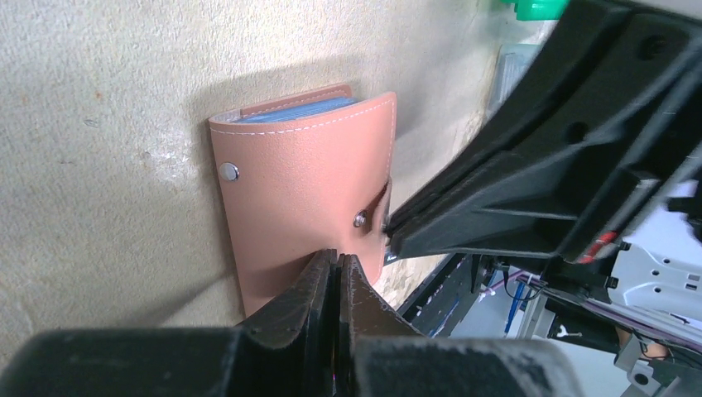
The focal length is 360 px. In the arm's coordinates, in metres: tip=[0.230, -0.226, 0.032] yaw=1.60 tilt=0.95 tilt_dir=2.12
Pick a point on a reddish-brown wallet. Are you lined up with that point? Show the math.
Reddish-brown wallet: at (302, 190)
Where the gripper would land if lowered straight down: (291, 236)
Error right in the image ~ -0.015 m, after correcting for the viewing angle (in raw pixels, the point is right of the landing spot)
Error up in the image ~ 0.034 m
Image right, in the arm's axes = (cos(yaw), sin(yaw)) = (cos(1.60), sin(1.60)) = (-0.029, 1.000)
Image up, in the arm's axes = (-sin(yaw), cos(yaw)) = (-1.000, -0.029)
Move = error right * image right + error up * image up = -0.015 * (-0.029, 1.000) + 0.034 * (-1.000, -0.029) = (-0.034, -0.016) m
New position = tip + move = (0.230, -0.226) + (-0.034, -0.016) = (0.196, -0.242) m
Distance to move = sqrt((-0.034)**2 + (-0.016)**2) = 0.038 m
Lined up (within 0.02 m)? 0.038 >= 0.02, so no
